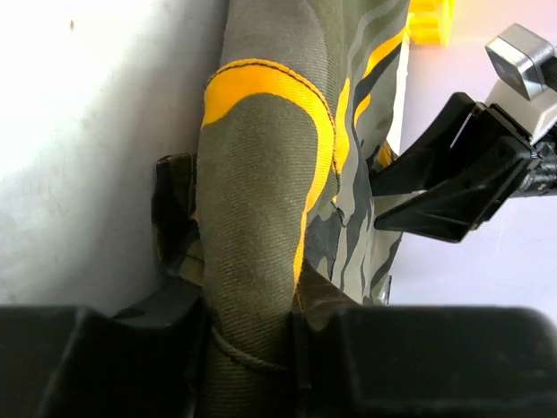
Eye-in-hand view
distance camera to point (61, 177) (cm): 8.0
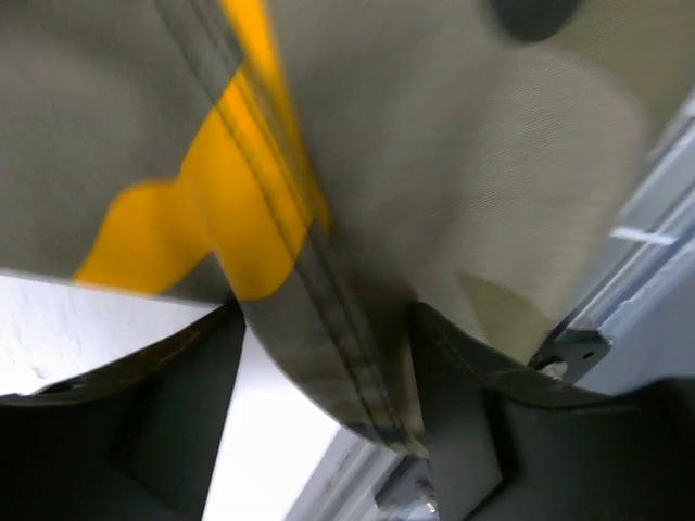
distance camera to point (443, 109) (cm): 11.1
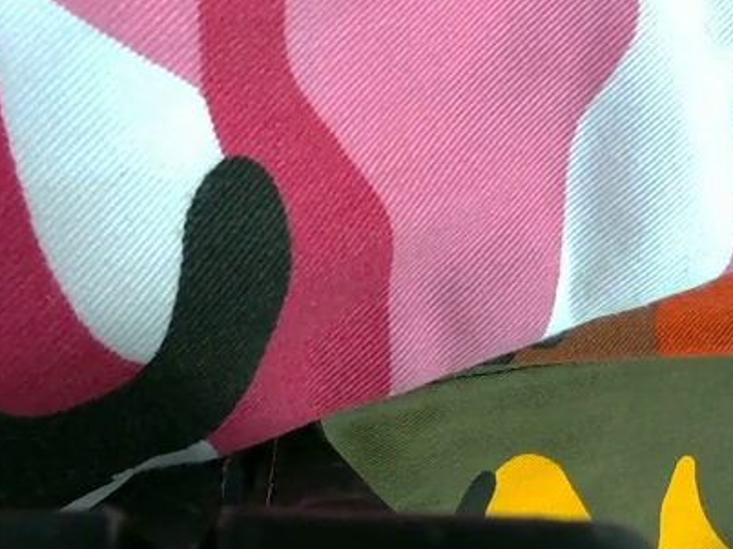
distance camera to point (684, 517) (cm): 19.7
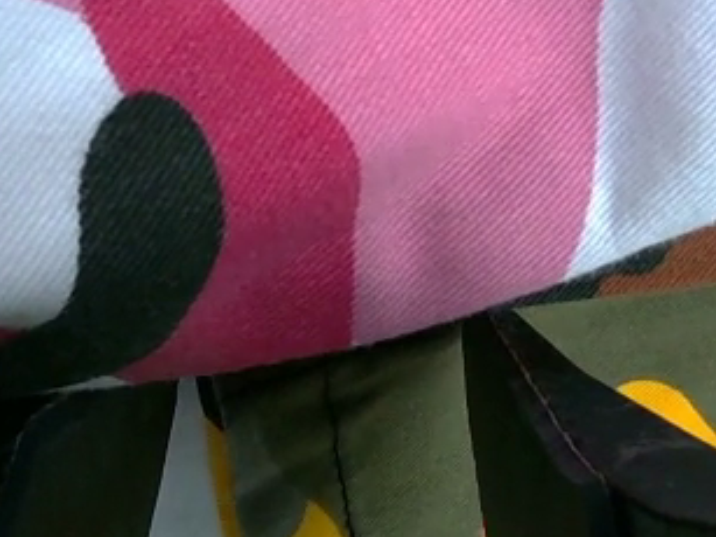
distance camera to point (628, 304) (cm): 17.0
